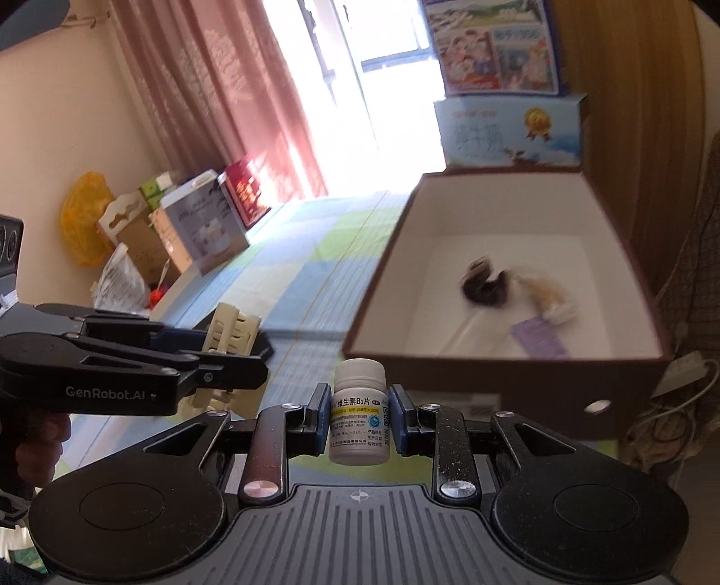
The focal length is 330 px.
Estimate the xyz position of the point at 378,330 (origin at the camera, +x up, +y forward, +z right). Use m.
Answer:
(-0.017, 0.307, 0.019)

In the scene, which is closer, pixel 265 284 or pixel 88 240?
pixel 265 284

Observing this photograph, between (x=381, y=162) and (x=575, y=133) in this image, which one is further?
(x=381, y=162)

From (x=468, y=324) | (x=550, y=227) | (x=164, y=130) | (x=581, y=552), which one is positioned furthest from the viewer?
(x=164, y=130)

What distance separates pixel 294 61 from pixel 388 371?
158.4 cm

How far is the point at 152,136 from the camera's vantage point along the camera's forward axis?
5.524ft

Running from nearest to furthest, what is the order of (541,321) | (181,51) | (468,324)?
(541,321), (468,324), (181,51)

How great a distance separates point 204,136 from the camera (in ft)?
5.21

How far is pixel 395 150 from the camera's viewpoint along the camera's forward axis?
5.390 feet

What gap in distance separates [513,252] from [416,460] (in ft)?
1.07

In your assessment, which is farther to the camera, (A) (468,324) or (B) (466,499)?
(A) (468,324)

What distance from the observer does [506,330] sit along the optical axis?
35.2cm

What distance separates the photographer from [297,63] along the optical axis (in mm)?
1245

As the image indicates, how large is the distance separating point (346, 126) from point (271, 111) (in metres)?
0.40

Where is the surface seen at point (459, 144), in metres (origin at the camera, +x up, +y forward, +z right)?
(0.303, 0.540, 0.183)

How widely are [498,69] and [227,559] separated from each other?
62.8 cm

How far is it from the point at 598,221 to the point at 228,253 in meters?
0.68

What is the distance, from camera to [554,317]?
0.32 meters

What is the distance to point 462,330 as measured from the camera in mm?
368

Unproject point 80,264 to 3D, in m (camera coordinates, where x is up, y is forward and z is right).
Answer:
(0.245, 1.304, -1.444)

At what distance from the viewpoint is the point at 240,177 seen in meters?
0.73

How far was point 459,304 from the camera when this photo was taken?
0.41 metres

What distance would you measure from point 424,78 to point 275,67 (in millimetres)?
709
